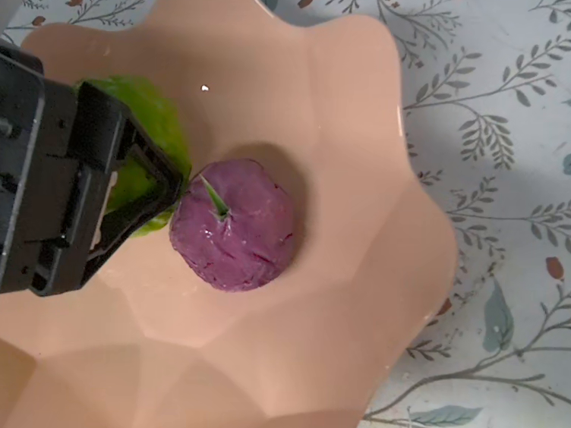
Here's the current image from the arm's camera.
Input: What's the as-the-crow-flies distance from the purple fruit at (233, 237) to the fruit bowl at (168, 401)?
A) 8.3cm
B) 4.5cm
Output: A
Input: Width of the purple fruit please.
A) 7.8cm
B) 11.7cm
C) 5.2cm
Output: C
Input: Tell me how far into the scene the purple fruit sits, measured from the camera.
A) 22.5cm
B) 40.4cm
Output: A
